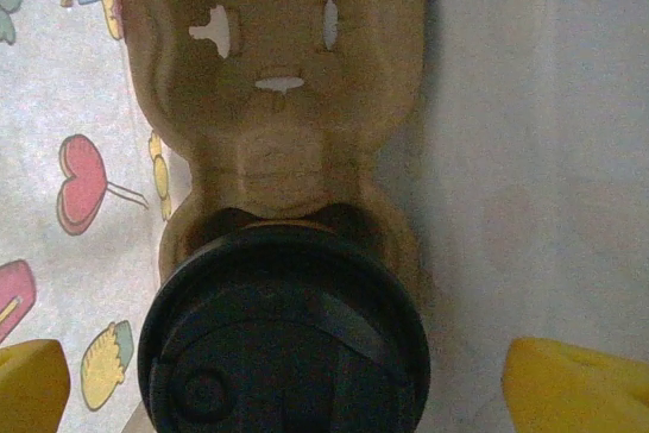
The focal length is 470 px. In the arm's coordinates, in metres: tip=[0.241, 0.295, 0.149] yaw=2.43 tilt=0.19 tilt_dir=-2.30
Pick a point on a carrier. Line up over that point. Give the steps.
Carrier: pixel (276, 56)
Where the gripper would land: (283, 295)
Error right in the image ≈ -0.001 m
Error up in the image ≈ 0.061 m
Image right, in the arm's axes = (cos(yaw), sin(yaw)) = (cos(2.43), sin(2.43)) = (-0.757, 0.653)
Image up, in the arm's axes = (-sin(yaw), cos(yaw)) = (-0.653, -0.757)
Move = error right · image right + error up · image up = -0.001 · (-0.757, 0.653) + 0.061 · (-0.653, -0.757) = (-0.039, -0.047) m
Target = tip + move = (0.241, 0.295) + (-0.039, -0.047) = (0.202, 0.248) m
Distance to move = √((-0.039)² + (-0.047)²) = 0.061 m
Already lined up (within 0.02 m)? 0.061 ≥ 0.02, so no
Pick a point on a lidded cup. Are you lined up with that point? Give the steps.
Lidded cup: pixel (282, 346)
Where the gripper would land: (283, 295)
Error right in the image ≈ 0.000 m
Error up in the image ≈ -0.015 m
Image right, in the arm's axes = (cos(yaw), sin(yaw)) = (cos(2.43), sin(2.43)) = (-0.757, 0.653)
Image up, in the arm's axes = (-sin(yaw), cos(yaw)) = (-0.653, -0.757)
Move = error right · image right + error up · image up = 0.000 · (-0.757, 0.653) + (-0.015) · (-0.653, -0.757) = (0.010, 0.011) m
Target = tip + move = (0.241, 0.295) + (0.010, 0.011) = (0.251, 0.306) m
Distance to move = √(0.010² + 0.011²) = 0.015 m
Lined up (within 0.02 m)? 0.015 < 0.02, so yes
